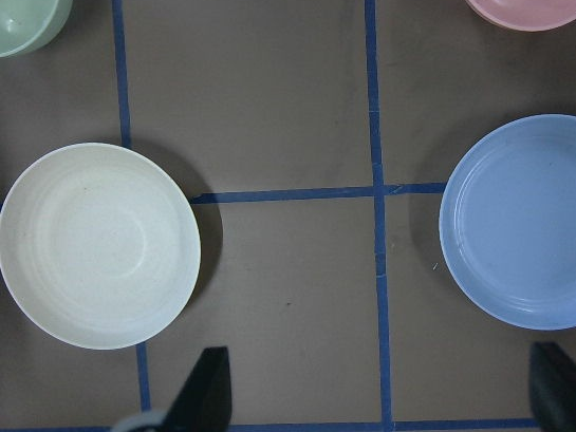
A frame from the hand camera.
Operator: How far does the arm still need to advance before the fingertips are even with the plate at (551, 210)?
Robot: Around 12.3 inches.
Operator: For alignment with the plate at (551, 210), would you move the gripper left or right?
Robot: Right.
